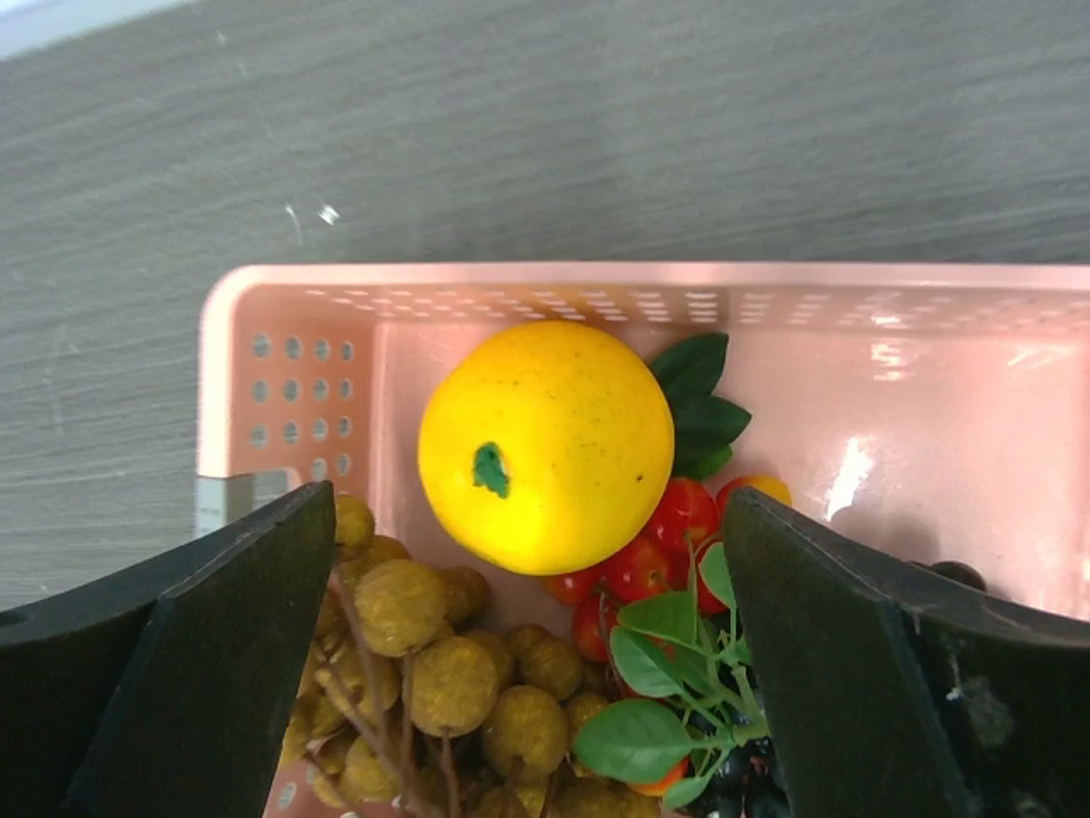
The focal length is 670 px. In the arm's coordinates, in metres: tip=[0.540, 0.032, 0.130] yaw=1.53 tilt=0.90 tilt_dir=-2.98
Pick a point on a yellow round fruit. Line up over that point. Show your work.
Yellow round fruit: pixel (547, 435)
Spot straight below the gripper: (557, 484)
Gap right in the picture ≈ -0.003 m
Gap up in the picture ≈ 0.013 m
Picture right, in the arm's axes = (cos(yaw), sin(yaw)) = (cos(1.53), sin(1.53)) = (0.041, 0.999)
Picture up, in the arm's axes = (-sin(yaw), cos(yaw)) = (-0.999, 0.041)
Move = gap right * picture right + gap up * picture up = -0.003 * (0.041, 0.999) + 0.013 * (-0.999, 0.041) = (-0.013, -0.002) m
Target = tip + move = (0.540, 0.032) + (-0.013, -0.002) = (0.527, 0.030) m
Length of the move = sqrt((-0.013)^2 + (-0.002)^2) = 0.013 m
Lined up to begin with (within 0.02 m)? 0.013 < 0.02, so yes
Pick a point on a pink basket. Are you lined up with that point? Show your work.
Pink basket: pixel (913, 396)
Spot straight below the gripper: (557, 484)
Gap right in the picture ≈ 0.107 m
Gap up in the picture ≈ 0.025 m
Picture right, in the arm's axes = (cos(yaw), sin(yaw)) = (cos(1.53), sin(1.53)) = (0.041, 0.999)
Picture up, in the arm's axes = (-sin(yaw), cos(yaw)) = (-0.999, 0.041)
Move = gap right * picture right + gap up * picture up = 0.107 * (0.041, 0.999) + 0.025 * (-0.999, 0.041) = (-0.021, 0.108) m
Target = tip + move = (0.540, 0.032) + (-0.021, 0.108) = (0.519, 0.140) m
Length of the move = sqrt((-0.021)^2 + 0.108^2) = 0.110 m
Lined up (within 0.02 m)? 0.110 >= 0.02, so no
